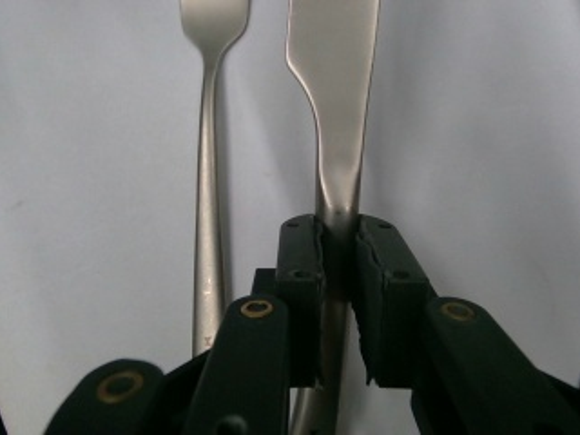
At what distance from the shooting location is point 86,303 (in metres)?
0.136

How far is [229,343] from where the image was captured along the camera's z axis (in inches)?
2.37

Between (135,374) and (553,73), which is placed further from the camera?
(553,73)

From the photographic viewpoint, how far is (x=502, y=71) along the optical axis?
0.127 metres

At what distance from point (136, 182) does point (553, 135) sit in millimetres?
139

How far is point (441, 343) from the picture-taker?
62mm

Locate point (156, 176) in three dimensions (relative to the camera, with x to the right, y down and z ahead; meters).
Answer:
(-0.045, -0.014, 0.135)

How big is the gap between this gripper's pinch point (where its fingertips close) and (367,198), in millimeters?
26

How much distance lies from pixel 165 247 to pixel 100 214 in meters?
0.026

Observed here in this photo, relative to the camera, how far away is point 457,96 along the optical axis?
0.128 metres

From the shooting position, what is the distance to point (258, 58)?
0.133 m

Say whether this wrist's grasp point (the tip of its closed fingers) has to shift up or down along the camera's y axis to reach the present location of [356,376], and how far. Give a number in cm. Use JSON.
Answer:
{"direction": "down", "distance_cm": 4.0}

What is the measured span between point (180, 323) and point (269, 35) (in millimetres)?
102

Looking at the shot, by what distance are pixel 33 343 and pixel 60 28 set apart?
11.1cm

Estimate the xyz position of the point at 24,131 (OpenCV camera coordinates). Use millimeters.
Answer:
(-94, -30, 139)

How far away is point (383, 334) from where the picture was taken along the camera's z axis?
0.074 metres

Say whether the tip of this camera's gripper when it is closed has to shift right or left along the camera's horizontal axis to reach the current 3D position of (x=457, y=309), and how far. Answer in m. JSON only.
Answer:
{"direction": "right", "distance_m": 0.020}

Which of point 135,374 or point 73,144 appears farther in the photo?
point 73,144

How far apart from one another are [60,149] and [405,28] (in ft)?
0.410

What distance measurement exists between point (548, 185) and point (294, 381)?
4.12 inches

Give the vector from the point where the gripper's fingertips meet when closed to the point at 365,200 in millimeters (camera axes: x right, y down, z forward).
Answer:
(14, -12, 17)

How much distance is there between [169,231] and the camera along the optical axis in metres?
0.134

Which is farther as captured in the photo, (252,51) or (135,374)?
(252,51)

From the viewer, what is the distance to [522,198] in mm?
126

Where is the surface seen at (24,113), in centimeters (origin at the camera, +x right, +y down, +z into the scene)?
(-9.4, -3.7, 13.9)
